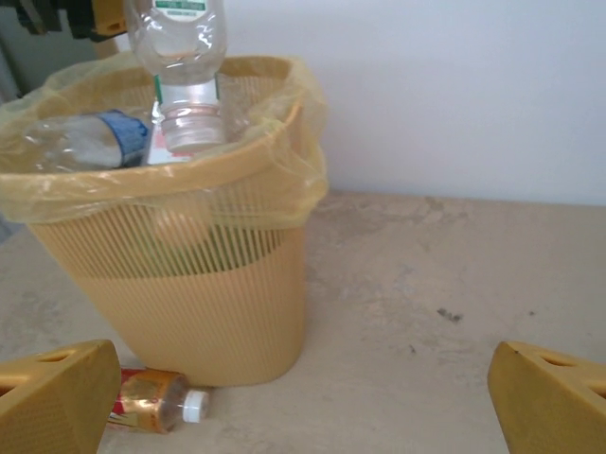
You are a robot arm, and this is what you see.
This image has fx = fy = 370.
Q: With y pointing up, when moving the mouse from the white cap at (196, 399) to the blue-and-white label at (131, 132), is the vertical offset negative or positive?
Options: positive | negative
A: positive
Q: From the camera's view, is it false that the blue-and-white label at (131, 132) is to the left of the gripper?
Options: no | yes
A: no
Q: If I flick the blue-and-white label at (131, 132) sideways toward whichever left-or-right border of the image is closest, does it go left or right?
Options: right | left
A: left
Q: Were both items moved onto the same ray from the camera without changing their distances, which would be the occluded one, the white-and-green label at (186, 14) or the blue-and-white label at (131, 132)?
Options: the white-and-green label | the blue-and-white label
A: the blue-and-white label
Q: If this scene were split into depth-ordered layers for compositing, would the layer for the blue-and-white label at (131, 132) sit below the layer for the white-and-green label at (186, 14)?
Options: no | yes
A: yes
Q: Ranked by vertical place in the image, with rank 1 nearest the top edge, which of the white-and-green label at (186, 14) or the white cap at (196, 399) has the higher-numbered rank?
Options: the white-and-green label | the white cap
A: the white cap
